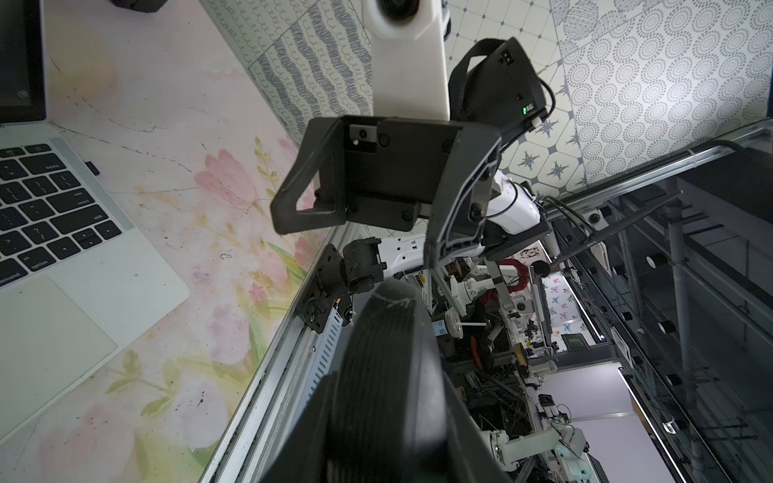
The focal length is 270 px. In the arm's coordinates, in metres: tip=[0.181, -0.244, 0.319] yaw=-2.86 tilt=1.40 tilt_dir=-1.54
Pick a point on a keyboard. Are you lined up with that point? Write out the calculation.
Keyboard: pixel (60, 235)
Going straight down, the gripper lands at: (69, 471)
Gap right in the picture ≈ -0.112 m
Gap up in the picture ≈ 0.151 m
Picture right, in the arm's axes = (cos(yaw), sin(yaw)) = (cos(-2.86), sin(-2.86)) = (-0.961, -0.278)
Picture up, in the arm's axes = (-sin(yaw), cos(yaw)) = (0.278, -0.961)
Move = gap right × picture right + gap up × picture up = -0.112 × (-0.961, -0.278) + 0.151 × (0.278, -0.961) = (0.150, -0.114) m
Goal = tip + move = (0.181, -0.244) + (0.150, -0.114) = (0.331, -0.358) m
Distance to move = √(0.150² + (-0.114)²) = 0.188 m
Lined up (within 0.02 m)? 0.188 ≥ 0.02, so no
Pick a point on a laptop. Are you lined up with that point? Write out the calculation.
Laptop: pixel (89, 285)
Going straight down, the gripper lands at: (69, 471)
Gap right in the picture ≈ -0.070 m (measured in the arm's xy plane; from this camera angle, the point appears right of the landing spot)
Gap up in the picture ≈ 0.123 m
Picture right, in the arm's axes = (cos(yaw), sin(yaw)) = (cos(-2.86), sin(-2.86)) = (-0.961, -0.278)
Picture up, in the arm's axes = (-sin(yaw), cos(yaw)) = (0.278, -0.961)
Move = gap right × picture right + gap up × picture up = -0.070 × (-0.961, -0.278) + 0.123 × (0.278, -0.961) = (0.101, -0.099) m
Goal = tip + move = (0.181, -0.244) + (0.101, -0.099) = (0.282, -0.343) m
Distance to move = √(0.101² + (-0.099)²) = 0.141 m
Lined up (within 0.02 m)? 0.141 ≥ 0.02, so no
